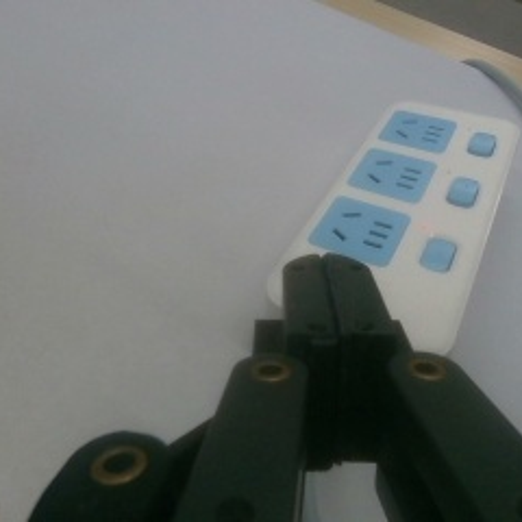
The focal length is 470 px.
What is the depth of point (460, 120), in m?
0.253
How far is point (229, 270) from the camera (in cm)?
21.5
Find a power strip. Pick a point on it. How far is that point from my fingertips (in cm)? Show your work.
Where the fingertips would meet: at (317, 288), depth ≈ 11.2 cm
Power strip: at (403, 216), depth ≈ 20.1 cm
Ahead = object depth - fingertip depth = 20.1 - 11.2 = 8.9 cm
Right of the fingertips ≈ 4.4 cm
Down from the fingertips ≈ -2.5 cm
Total distance = sqrt(ahead^2 + right^2 + down^2) = sqrt(8.9^2 + 4.4^2 + (-2.5)^2) = 10.2 cm
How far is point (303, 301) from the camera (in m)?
0.097
